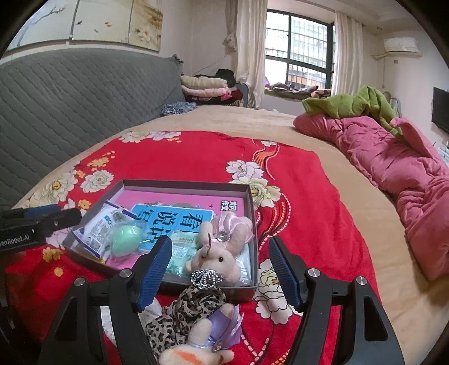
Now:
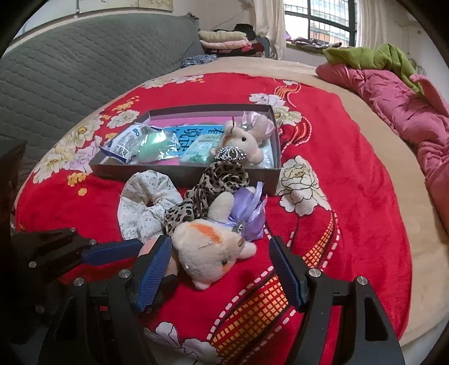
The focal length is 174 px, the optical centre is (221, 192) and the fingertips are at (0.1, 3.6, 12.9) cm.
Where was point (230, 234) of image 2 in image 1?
[211, 358]
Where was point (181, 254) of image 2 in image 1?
out of view
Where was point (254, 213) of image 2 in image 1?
[231, 333]
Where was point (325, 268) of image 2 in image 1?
out of view
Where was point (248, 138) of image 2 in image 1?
[225, 258]
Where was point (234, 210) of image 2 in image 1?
[213, 332]
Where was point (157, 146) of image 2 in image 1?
[129, 241]
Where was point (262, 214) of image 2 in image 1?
[239, 329]
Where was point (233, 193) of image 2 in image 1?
[211, 315]
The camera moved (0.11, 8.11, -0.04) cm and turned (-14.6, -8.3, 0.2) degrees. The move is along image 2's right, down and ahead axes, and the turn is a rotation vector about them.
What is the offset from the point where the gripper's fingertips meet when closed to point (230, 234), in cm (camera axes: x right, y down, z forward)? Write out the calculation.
Match in image 1: (211, 358)
Lens distortion: too large to triangulate
Depth ≈ 13.1 cm
Right of the camera = (x - centre x) × depth / focal length = (230 - 221) × 13.1 / 174 = 0.7 cm
Down from the camera = (y - centre y) × depth / focal length = (234 - 192) × 13.1 / 174 = 3.2 cm
From the fingertips = (right, down, depth) - fingertips = (0.7, 3.2, 13.1) - (0.1, 3.6, 12.9) = (0.6, -0.4, 0.2) cm
Between the fingers? yes
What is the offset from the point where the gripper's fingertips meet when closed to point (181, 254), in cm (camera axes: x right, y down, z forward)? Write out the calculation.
Match in image 1: out of view, so can't triangulate
Depth ≈ 12.1 cm
Right of the camera ≈ -3.0 cm
Down from the camera ≈ 4.6 cm
From the fingertips = (right, down, depth) - fingertips = (-3.0, 4.6, 12.1) - (0.1, 3.6, 12.9) = (-3.1, 1.0, -0.8) cm
Between the fingers? maybe
